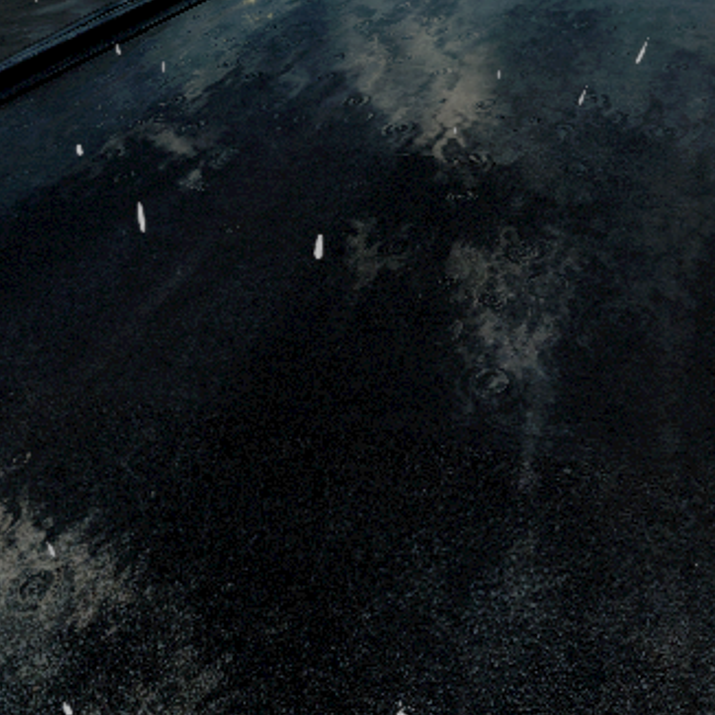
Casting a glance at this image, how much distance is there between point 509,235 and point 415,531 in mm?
2600

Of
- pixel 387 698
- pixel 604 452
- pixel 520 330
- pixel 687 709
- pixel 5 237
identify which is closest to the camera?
pixel 687 709

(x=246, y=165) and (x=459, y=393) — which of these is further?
(x=246, y=165)

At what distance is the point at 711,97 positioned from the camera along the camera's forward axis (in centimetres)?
612

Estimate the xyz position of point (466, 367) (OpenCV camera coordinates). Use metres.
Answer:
(0.68, 0.05, 4.27)

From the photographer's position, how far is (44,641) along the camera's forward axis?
3553 mm

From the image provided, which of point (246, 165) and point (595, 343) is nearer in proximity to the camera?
point (595, 343)

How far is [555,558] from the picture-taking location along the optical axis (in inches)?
127

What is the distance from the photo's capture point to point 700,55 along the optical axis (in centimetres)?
681

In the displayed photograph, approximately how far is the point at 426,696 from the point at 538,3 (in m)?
8.85

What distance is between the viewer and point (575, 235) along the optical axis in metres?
5.01

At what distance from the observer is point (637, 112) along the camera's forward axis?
20.3ft

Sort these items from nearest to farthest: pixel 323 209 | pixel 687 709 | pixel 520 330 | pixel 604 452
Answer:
pixel 687 709 < pixel 604 452 < pixel 520 330 < pixel 323 209

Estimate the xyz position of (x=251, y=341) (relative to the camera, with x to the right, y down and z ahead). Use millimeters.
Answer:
(-709, -129, 4914)

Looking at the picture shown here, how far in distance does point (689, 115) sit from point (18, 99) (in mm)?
8816

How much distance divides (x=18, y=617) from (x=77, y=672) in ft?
1.69

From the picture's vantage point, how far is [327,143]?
23.1ft

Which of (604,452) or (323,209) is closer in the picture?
(604,452)

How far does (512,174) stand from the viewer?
5.85 metres

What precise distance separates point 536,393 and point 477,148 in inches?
125

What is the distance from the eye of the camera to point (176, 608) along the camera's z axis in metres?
3.51

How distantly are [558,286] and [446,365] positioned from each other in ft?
3.34

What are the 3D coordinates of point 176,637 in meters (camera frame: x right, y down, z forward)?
(-0.81, 1.28, 3.40)
